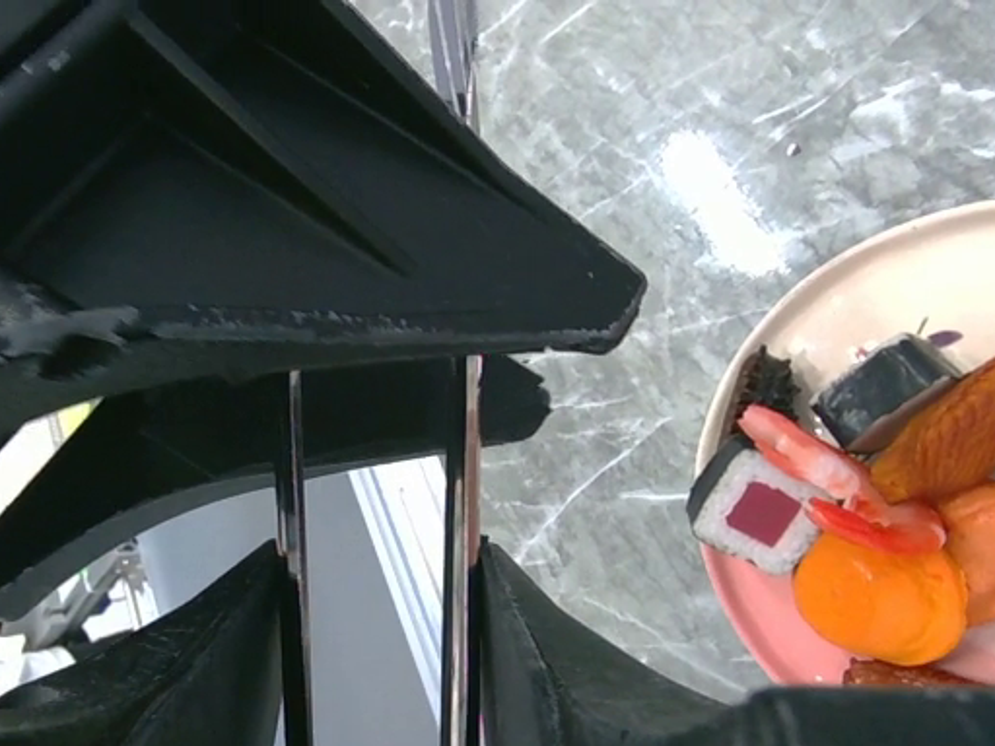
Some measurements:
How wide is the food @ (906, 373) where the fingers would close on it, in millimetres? 24 millimetres.
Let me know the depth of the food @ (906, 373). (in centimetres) 25.1 centimetres.
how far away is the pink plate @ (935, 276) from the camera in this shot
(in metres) 0.277 metres.
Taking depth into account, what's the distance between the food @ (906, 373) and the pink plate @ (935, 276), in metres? 0.054 metres.
